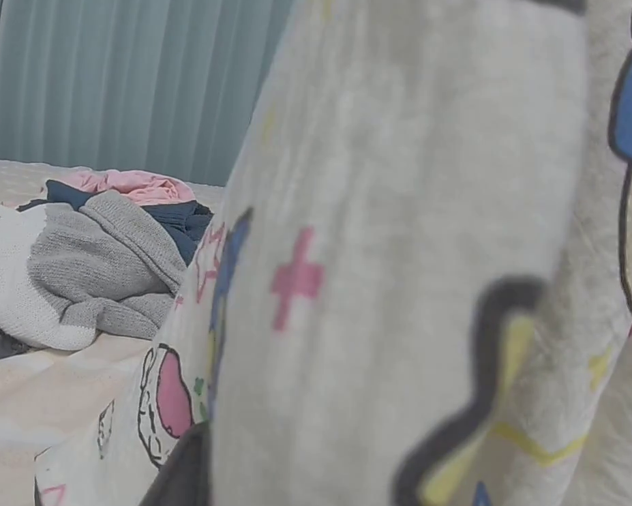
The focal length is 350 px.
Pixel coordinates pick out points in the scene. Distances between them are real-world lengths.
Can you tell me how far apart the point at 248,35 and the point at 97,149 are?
0.739m

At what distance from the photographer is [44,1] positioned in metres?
0.761

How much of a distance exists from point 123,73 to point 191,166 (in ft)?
1.455

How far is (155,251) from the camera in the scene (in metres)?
0.325

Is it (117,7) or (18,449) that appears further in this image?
(117,7)

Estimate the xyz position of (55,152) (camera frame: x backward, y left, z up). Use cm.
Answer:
(-98.3, 89.2, 36.0)

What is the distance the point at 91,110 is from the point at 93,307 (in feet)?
3.571

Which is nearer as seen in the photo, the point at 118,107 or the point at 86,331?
the point at 86,331

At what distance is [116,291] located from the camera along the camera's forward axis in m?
0.299

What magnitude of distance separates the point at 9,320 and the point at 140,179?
278mm

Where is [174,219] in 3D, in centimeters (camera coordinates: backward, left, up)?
(-37.7, 15.8, 3.8)

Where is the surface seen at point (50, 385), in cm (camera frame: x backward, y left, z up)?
(-20.6, 19.2, -10.4)

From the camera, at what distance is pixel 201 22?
1.113 metres

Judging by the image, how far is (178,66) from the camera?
1137 millimetres

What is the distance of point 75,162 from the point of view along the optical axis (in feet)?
3.415

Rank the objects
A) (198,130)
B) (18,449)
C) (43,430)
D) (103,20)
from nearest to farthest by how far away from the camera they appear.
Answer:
(18,449) → (43,430) → (103,20) → (198,130)

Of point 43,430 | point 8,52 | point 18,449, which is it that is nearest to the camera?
point 18,449

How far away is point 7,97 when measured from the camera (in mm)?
806

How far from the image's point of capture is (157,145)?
1207mm

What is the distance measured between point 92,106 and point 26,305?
1.106m

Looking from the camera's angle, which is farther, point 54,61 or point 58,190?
point 54,61

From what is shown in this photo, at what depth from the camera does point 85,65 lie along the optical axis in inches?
36.80

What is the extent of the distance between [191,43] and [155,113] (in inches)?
11.91
